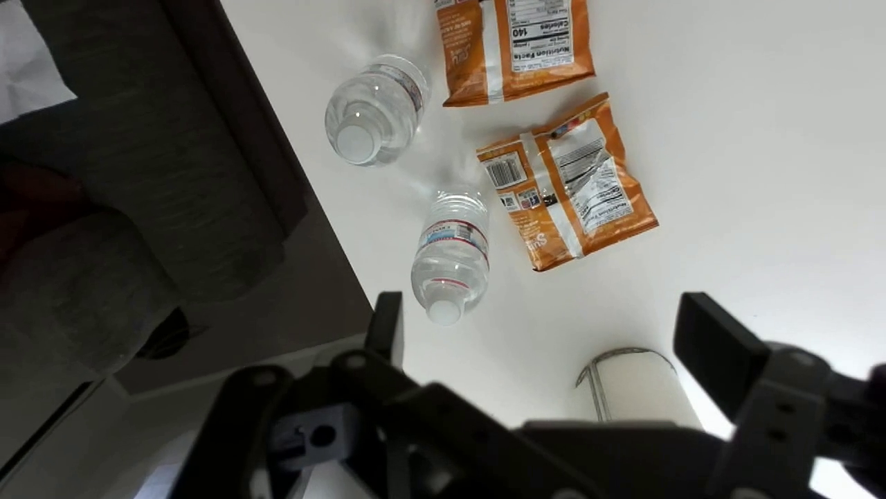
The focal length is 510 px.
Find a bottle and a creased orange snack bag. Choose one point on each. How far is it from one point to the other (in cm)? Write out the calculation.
Bottle: at (379, 101), depth: about 32.1 cm
Creased orange snack bag: at (515, 40), depth: about 43.4 cm
Offset across the image: about 13.3 cm
Depth offset = 43.4 - 32.1 = 11.3 cm
Distance = sqrt(offset across the image^2 + depth offset^2) = sqrt(13.3^2 + 11.3^2) = 17.5 cm
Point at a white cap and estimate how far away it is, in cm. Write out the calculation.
Pixel: (355, 141)
Opposite edges: (341, 129), (370, 158)
Size in the image = sqrt((370 - 341)^2 + (158 - 129)^2) = 41 px
True size: about 2.5 cm
Depth = focal length * true size / size in the image = 510 * 2.5 / 41 = 31.1 cm
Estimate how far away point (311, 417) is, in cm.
11.0
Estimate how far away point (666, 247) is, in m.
0.550
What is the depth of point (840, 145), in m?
0.485
